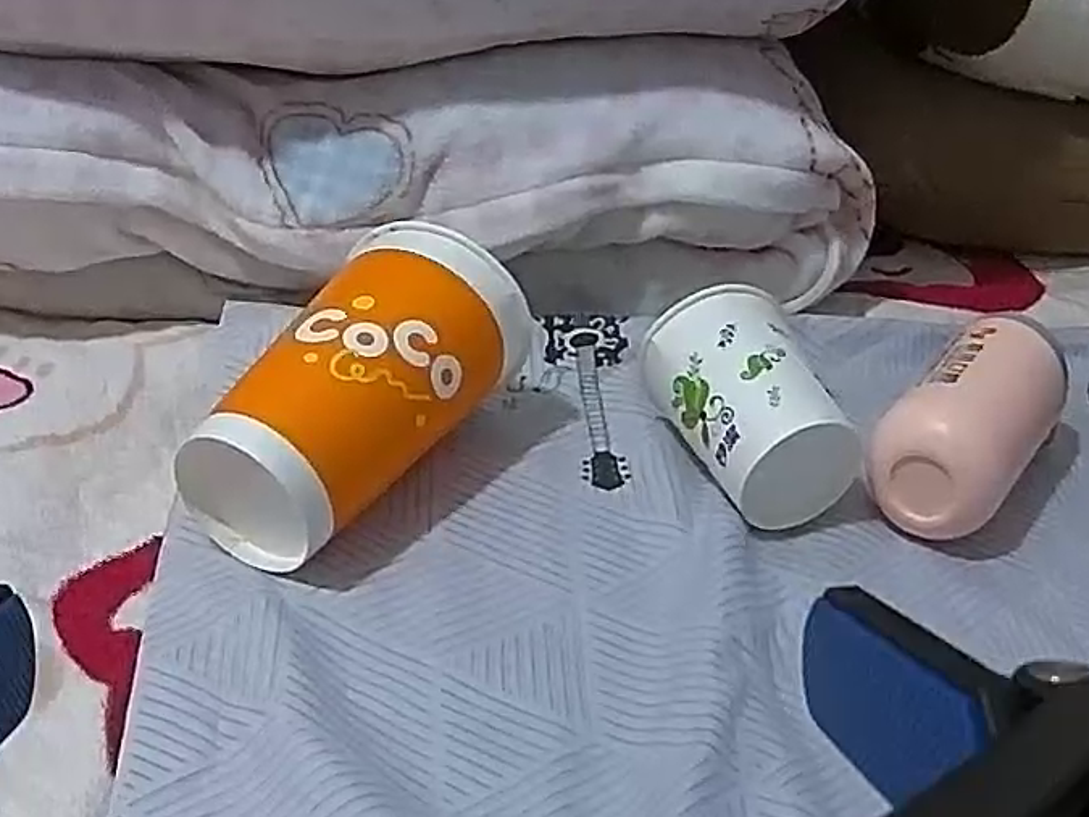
The orange COCO cup located at (421, 320) is roughly 6.6 cm across.
The actual length of the orange COCO cup located at (421, 320) is close to 14.8 cm.
The longest side of the white paper cup located at (726, 372) is approximately 9.7 cm.
The white paper cup located at (726, 372) measures 5.4 cm across.
The grey cloth located at (529, 691) and the orange COCO cup located at (421, 320) differ in depth, and the closer of them is the grey cloth.
